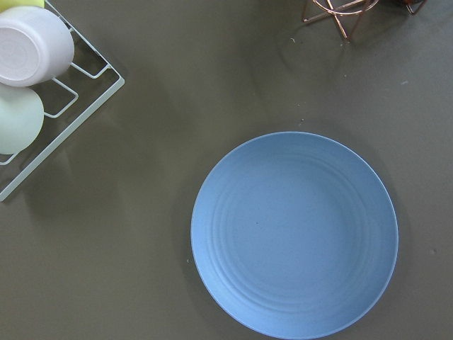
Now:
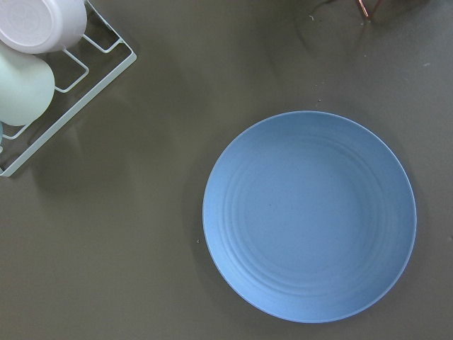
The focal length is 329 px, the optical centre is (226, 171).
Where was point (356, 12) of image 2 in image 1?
[335, 34]
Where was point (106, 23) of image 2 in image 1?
[94, 49]
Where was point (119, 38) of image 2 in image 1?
[107, 64]
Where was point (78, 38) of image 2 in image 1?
[67, 66]
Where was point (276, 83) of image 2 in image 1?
[260, 104]
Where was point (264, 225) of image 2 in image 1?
[252, 243]
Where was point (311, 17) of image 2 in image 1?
[293, 39]
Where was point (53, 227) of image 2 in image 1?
[45, 249]
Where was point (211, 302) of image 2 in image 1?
[202, 321]
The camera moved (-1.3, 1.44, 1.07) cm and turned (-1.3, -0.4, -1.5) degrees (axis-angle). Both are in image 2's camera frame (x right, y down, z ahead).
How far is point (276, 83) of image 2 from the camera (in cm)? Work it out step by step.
Same point in image 1: (260, 104)
Lens distortion: small
Corrected for the turn = (260, 104) rotated by (1.3, 0.4, 1.5) degrees = (264, 97)
Parallax in y = 97 − 83 = 14 px
Pixels from centre = 97 − 171 = -74 px
Depth = (focal length × move down − pixels from centre × move ahead) ÷ parallax = (329 × 1.44 − (-74) × 1.07) ÷ 14 = (473.76 − (-79.18)) ÷ 14 = 552.94 ÷ 14 = 39.5 cm
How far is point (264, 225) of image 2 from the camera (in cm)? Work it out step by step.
Same point in image 1: (252, 243)
Lens distortion: small
Corrected for the turn = (252, 243) rotated by (1.3, 0.4, 1.5) degrees = (252, 236)
Parallax in x = 252 − 264 = -12 px
Pixels from centre = 252 − 226 = 26 px
Depth = (focal length × move right − pixels from centre × move ahead) ÷ parallax = (329 × (-1.3) − 26 × 1.07) ÷ (-12) = (-427.7 − 27.82) ÷ (-12) = -455.52 ÷ (-12) = 38.0 cm
